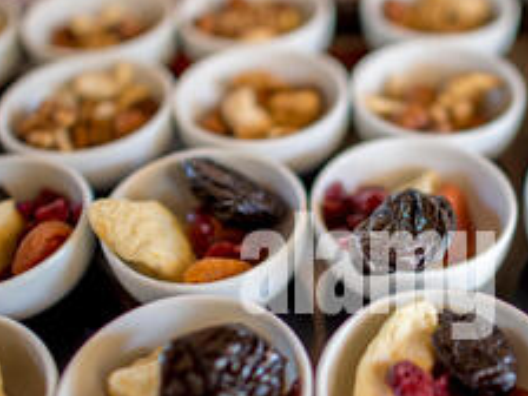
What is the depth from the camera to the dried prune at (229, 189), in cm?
28.6
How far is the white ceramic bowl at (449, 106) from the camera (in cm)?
35.2
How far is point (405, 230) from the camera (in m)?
0.265
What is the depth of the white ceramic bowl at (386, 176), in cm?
30.1
